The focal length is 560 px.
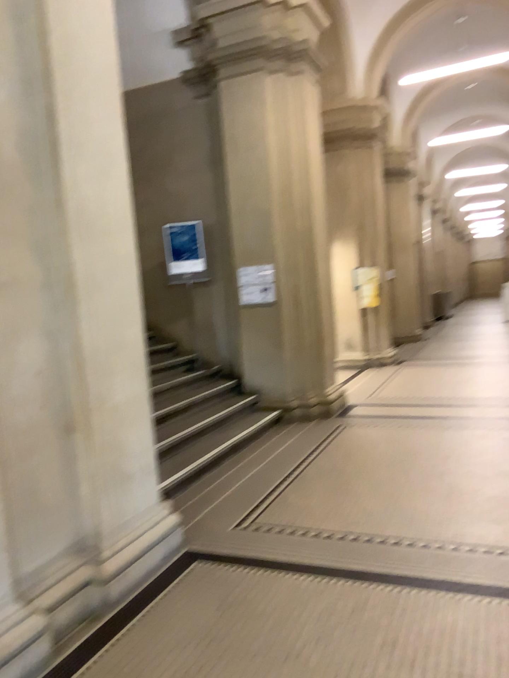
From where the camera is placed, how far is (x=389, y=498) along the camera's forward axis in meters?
3.92

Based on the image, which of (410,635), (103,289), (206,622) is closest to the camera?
(410,635)

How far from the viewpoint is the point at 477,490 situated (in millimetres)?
3893

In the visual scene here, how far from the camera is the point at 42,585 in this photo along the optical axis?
2.53 metres

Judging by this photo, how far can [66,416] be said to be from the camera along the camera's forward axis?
2775mm

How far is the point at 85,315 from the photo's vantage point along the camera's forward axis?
2811mm

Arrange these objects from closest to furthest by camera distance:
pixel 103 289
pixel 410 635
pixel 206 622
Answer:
pixel 410 635 < pixel 206 622 < pixel 103 289

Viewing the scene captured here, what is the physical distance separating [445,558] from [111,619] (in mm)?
1735

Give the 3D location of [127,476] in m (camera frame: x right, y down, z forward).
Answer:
(-0.70, 0.77, 3.08)

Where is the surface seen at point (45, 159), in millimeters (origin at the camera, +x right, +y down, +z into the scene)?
(-998, -846, 2664)

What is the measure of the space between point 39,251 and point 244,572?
197cm

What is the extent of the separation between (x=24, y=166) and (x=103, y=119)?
62 centimetres

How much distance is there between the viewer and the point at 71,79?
2.80m

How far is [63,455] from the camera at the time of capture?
2.76m

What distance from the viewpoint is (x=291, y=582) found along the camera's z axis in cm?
289

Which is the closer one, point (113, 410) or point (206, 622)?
point (206, 622)

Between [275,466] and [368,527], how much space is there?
4.52ft

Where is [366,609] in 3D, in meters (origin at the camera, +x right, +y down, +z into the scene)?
(0.51, 1.26, 2.59)

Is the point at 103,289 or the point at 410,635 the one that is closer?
the point at 410,635

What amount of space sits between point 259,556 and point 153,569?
60 centimetres

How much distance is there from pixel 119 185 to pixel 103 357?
961 millimetres

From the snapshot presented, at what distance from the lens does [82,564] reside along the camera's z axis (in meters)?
2.78

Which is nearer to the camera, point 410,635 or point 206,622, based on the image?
point 410,635
